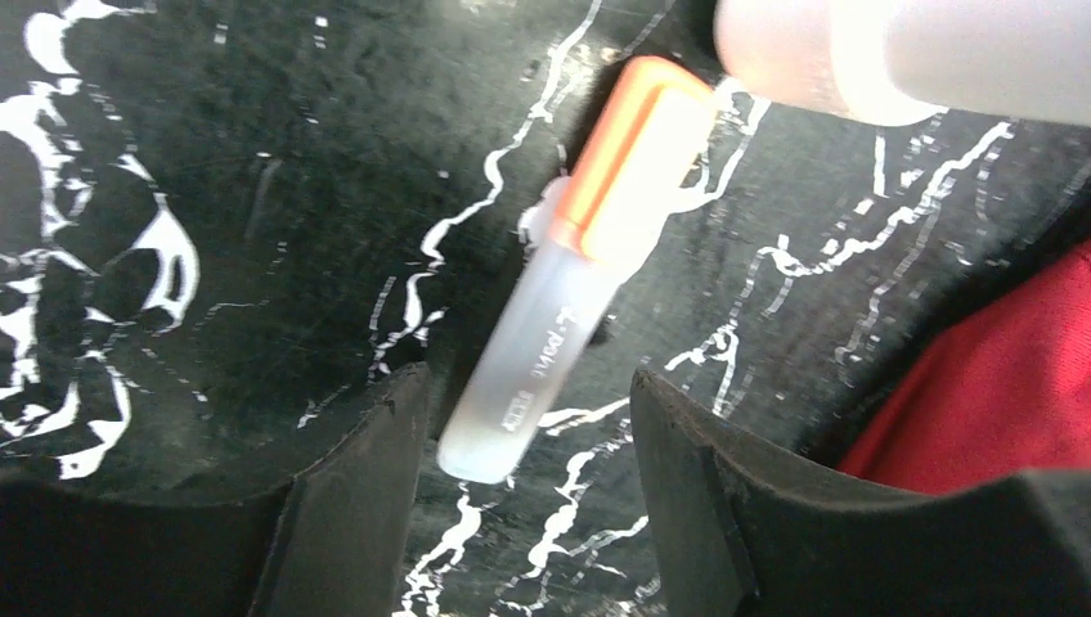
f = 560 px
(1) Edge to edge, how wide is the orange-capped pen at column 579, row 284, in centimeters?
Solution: Probably around 2.3 cm.
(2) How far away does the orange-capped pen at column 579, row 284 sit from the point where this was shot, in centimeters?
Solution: Somewhere near 14.0 cm.
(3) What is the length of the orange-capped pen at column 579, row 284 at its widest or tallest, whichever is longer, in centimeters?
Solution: 12.0 cm end to end.
